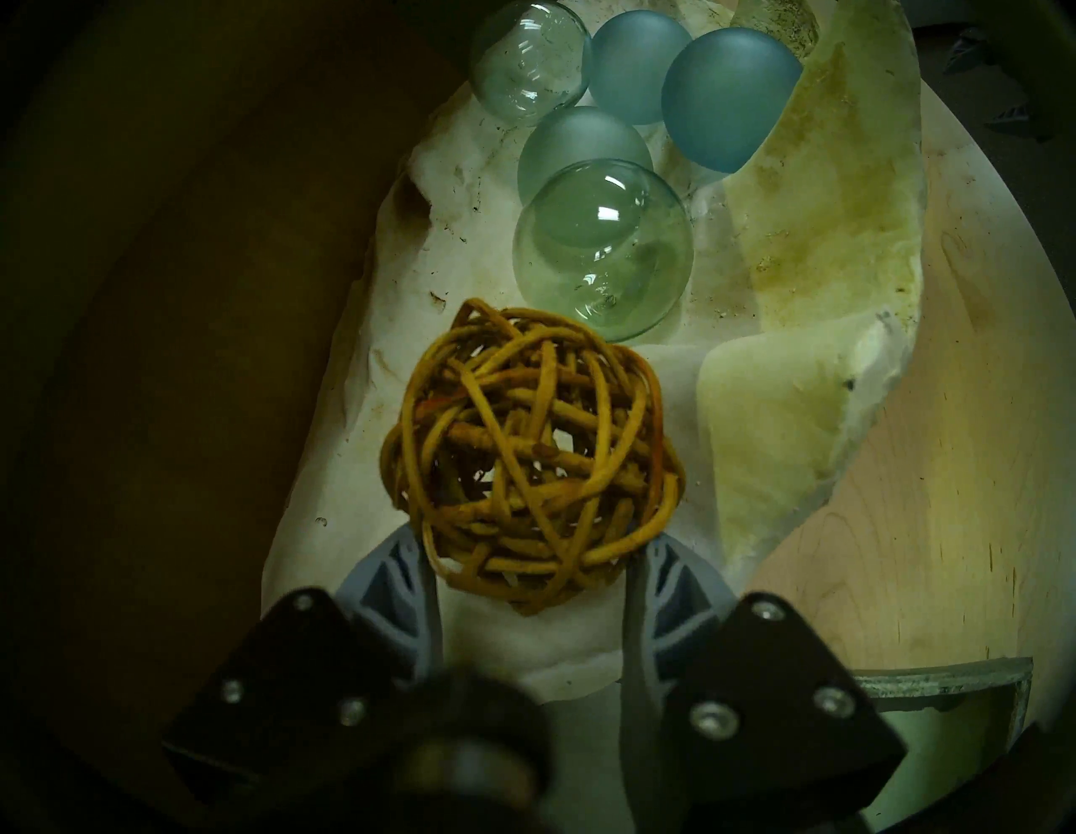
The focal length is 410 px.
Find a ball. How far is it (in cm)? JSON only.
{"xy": [534, 457], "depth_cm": 9.0}
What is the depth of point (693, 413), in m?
0.133
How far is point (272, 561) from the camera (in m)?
0.212
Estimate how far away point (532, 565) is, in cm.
9.2
